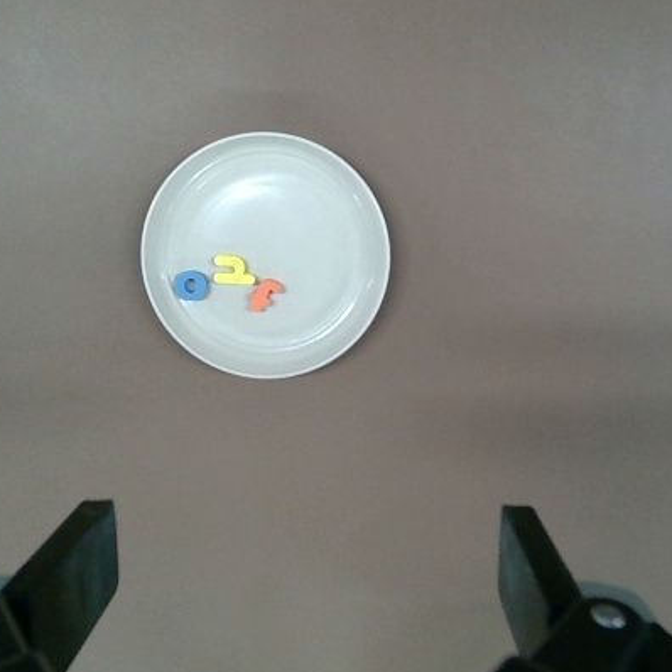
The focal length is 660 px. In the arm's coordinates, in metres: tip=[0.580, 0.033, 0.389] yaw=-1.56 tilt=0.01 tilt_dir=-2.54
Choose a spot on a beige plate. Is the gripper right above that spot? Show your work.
Beige plate: at (303, 195)
Spot straight below the gripper: (337, 296)
Offset right in the image: about -0.027 m
Offset up in the image: about 0.084 m
Image right, in the arm's axes = (cos(yaw), sin(yaw)) = (cos(-1.56), sin(-1.56)) = (0.011, -1.000)
Image up, in the arm's axes = (-sin(yaw), cos(yaw)) = (1.000, 0.011)
Move = offset right * image right + offset up * image up = -0.027 * (0.011, -1.000) + 0.084 * (1.000, 0.011) = (0.084, 0.028) m
New position = tip + move = (0.580, 0.033) + (0.084, 0.028) = (0.664, 0.061) m
Length of the move = sqrt(0.084^2 + 0.028^2) = 0.089 m
Lined up (within 0.02 m)? 0.089 >= 0.02, so no
